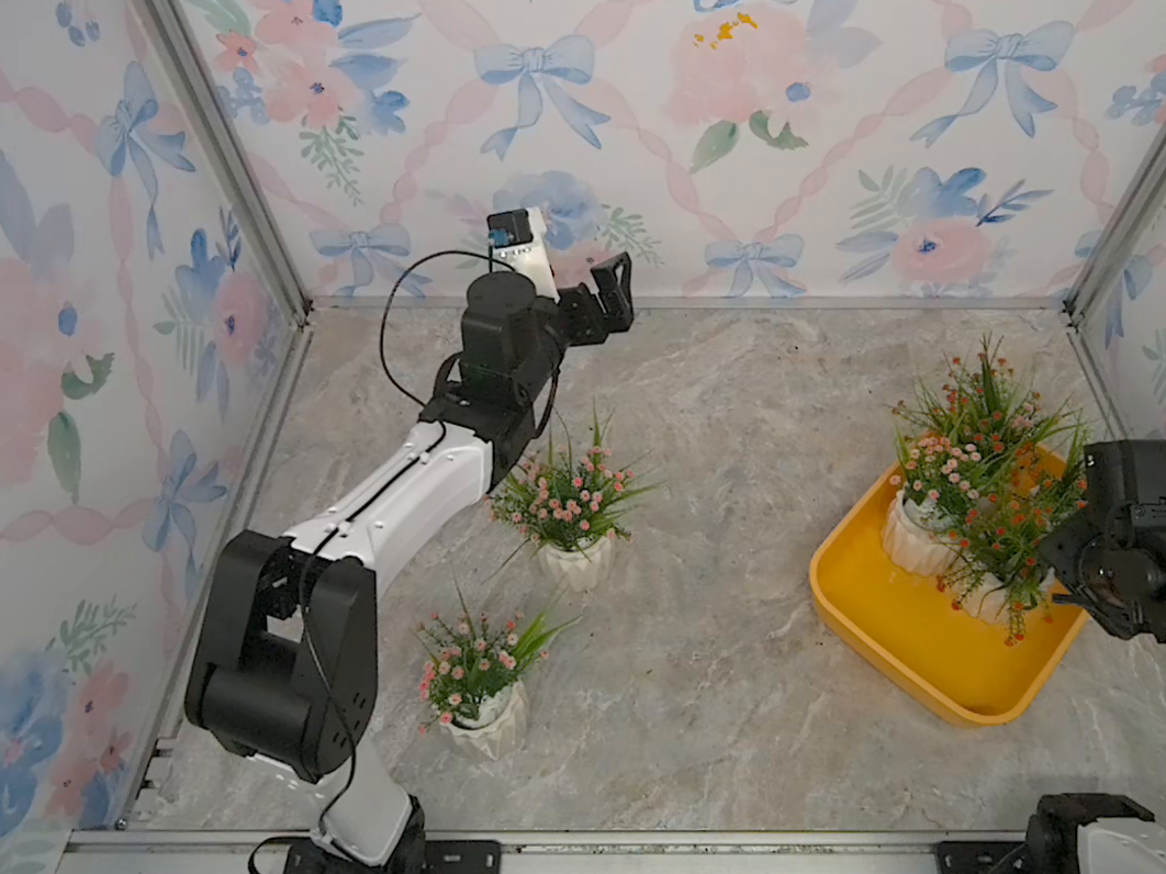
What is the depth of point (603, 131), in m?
1.04
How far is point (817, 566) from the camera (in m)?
0.88
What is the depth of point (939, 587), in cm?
81.1
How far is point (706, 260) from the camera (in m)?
1.21
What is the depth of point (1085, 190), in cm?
111.1
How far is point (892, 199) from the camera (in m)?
1.13
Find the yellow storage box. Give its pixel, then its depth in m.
(934, 646), 0.824 m
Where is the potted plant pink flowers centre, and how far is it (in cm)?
(565, 502), 84.1 cm
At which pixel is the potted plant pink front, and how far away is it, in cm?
(467, 656), 74.6 cm
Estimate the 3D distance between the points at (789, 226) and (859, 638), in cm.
58.2
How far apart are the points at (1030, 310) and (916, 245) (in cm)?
20.6
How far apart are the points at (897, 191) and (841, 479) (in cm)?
40.2
